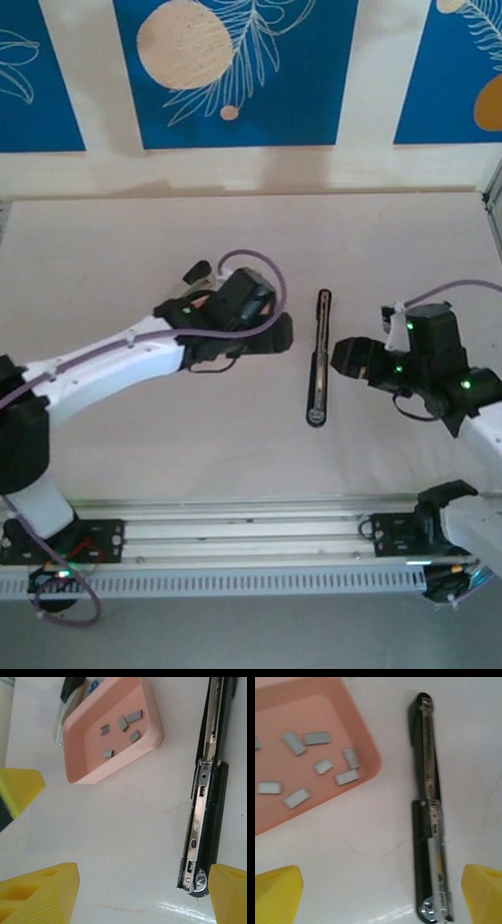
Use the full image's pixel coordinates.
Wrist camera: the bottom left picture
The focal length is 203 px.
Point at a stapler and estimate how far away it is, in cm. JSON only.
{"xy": [206, 805], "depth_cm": 20.7}
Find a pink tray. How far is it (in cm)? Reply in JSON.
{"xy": [149, 733], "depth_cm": 25.1}
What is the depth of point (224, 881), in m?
0.077
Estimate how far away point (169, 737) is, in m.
0.274
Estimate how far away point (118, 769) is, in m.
0.324
